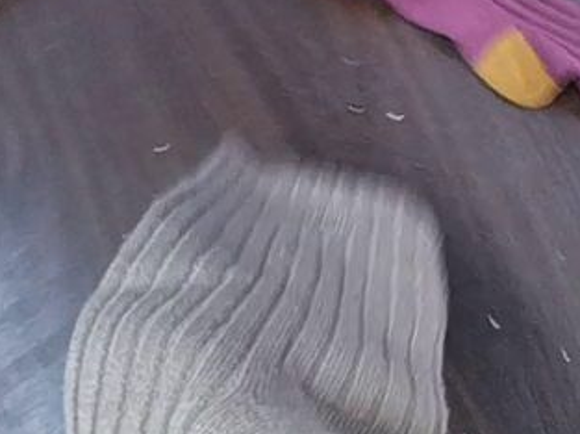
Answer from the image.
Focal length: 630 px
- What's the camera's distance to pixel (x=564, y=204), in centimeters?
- The camera is 33cm from pixel (x=564, y=204).
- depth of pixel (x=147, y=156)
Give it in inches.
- Maybe 13in.
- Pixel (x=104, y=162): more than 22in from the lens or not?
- No
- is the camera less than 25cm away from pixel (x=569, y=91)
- No
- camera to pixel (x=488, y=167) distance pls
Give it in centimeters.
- Roughly 34cm from the viewpoint.
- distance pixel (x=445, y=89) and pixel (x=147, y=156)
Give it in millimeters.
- They're about 169mm apart.
